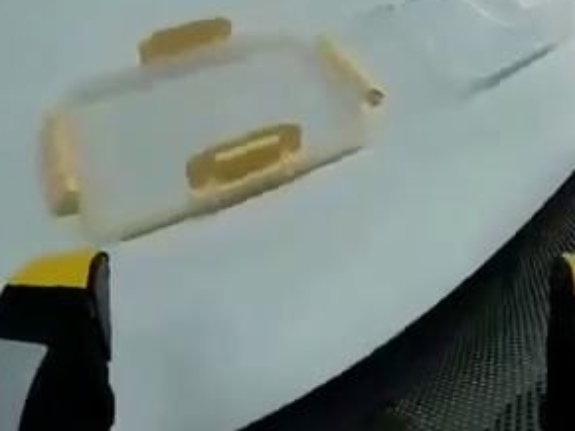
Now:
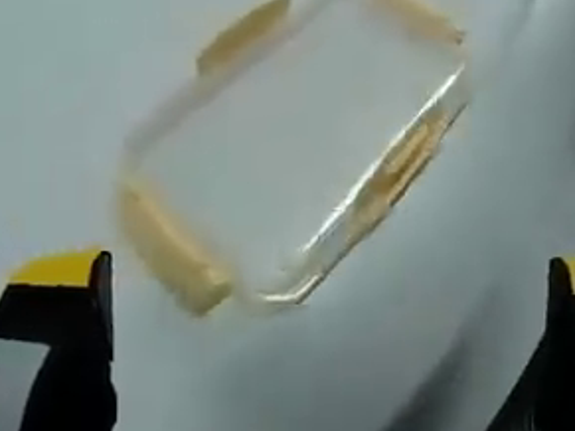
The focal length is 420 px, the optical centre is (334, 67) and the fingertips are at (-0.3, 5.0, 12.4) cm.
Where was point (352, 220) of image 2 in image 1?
[195, 195]
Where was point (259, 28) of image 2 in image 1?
[198, 40]
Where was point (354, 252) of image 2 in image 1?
[188, 222]
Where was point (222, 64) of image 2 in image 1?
[160, 59]
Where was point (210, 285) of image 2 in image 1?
[65, 190]
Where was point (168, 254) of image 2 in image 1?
[52, 162]
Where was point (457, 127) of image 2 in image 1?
[336, 164]
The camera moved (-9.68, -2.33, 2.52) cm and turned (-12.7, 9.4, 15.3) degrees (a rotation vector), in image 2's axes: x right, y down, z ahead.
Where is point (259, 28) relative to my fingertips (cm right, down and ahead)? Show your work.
Same point in image 1: (198, 40)
Lens distortion: small
Corrected for the turn = (198, 40) rotated by (12.7, -9.4, -15.3) degrees = (96, -10)
Disparity in x = 96 − 259 = -163 px
Pixels from centre = 96 − 334 = -238 px
Depth = (focal length × move right − pixels from centre × move ahead) ÷ disparity = (420 × (-9.68) − (-238) × 2.52) ÷ (-163) = (-4065.6 − (-599.76)) ÷ (-163) = -3465.84 ÷ (-163) = 21.3 cm
Right of the camera = (x − centre x) × depth ÷ focal length = (259 − 334) × 21.3 ÷ 420 = -3.8 cm
Down from the camera = (y − centre y) × depth ÷ focal length = (28 − 67) × 21.3 ÷ 420 = -2.0 cm
From the fingertips = (right, down, depth) − fingertips = (-3.8, -2.0, 21.3) − (-0.3, 5.0, 12.4) = (-3.5, -7.0, 8.9) cm
Between the fingers? no
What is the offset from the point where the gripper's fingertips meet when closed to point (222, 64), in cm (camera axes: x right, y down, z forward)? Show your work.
Same point in image 1: (160, 59)
Lens distortion: small
Corrected for the turn = (160, 59) rotated by (12.7, -9.4, -15.3) degrees = (61, 22)
Disparity in x = 61 − 222 = -161 px
Pixels from centre = 61 − 334 = -273 px
Depth = (focal length × move right − pixels from centre × move ahead) ÷ disparity = (420 × (-9.68) − (-273) × 2.52) ÷ (-161) = (-4065.6 − (-687.96)) ÷ (-161) = -3377.64 ÷ (-161) = 21.0 cm
Right of the camera ≈ -5.8 cm
Down from the camera ≈ -0.2 cm
From the fingertips = (right, down, depth) − fingertips = (-5.8, -0.2, 21.0) − (-0.3, 5.0, 12.4) = (-5.5, -5.2, 8.6) cm
Between the fingers? no
